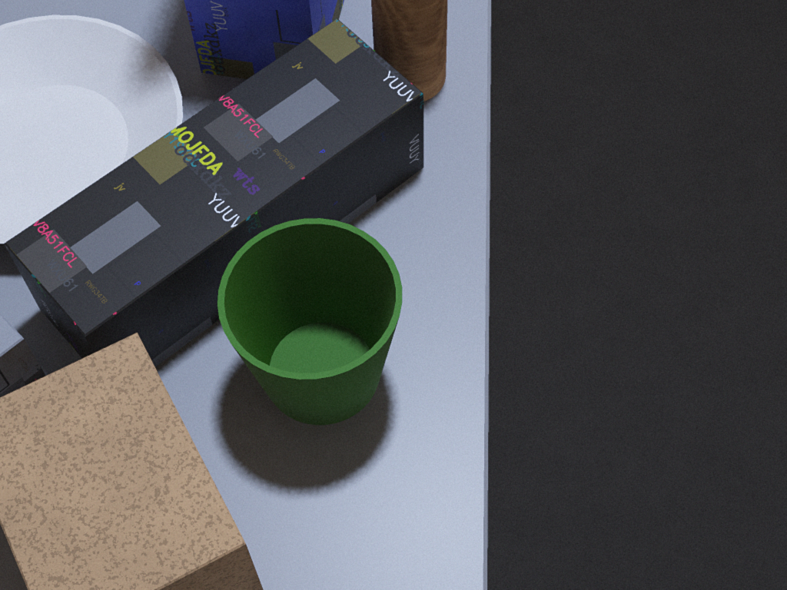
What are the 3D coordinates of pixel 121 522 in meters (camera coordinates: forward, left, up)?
(0.518, 0.111, -0.093)

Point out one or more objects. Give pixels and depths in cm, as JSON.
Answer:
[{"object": "box", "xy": [222, 194], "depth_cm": 60.9}]

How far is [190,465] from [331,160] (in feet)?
0.566

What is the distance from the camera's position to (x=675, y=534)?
1531 mm

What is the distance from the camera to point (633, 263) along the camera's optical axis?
5.641 ft

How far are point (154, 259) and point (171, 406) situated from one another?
8.2 centimetres

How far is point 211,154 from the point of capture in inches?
24.44

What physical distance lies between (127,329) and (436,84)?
0.231 meters

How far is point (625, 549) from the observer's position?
1523 millimetres

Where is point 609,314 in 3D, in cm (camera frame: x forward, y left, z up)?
(168.2, -28.6, -2.6)

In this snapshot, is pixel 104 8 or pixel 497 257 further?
pixel 497 257

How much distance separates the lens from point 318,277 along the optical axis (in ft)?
2.021

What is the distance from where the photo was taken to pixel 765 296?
5.546 ft

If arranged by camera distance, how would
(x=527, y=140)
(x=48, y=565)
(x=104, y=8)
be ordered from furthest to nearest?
(x=527, y=140) → (x=104, y=8) → (x=48, y=565)

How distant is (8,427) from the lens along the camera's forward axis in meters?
0.540

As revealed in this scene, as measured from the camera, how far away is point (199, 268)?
1.974ft

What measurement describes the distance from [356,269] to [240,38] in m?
0.173

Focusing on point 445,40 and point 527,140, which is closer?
point 445,40
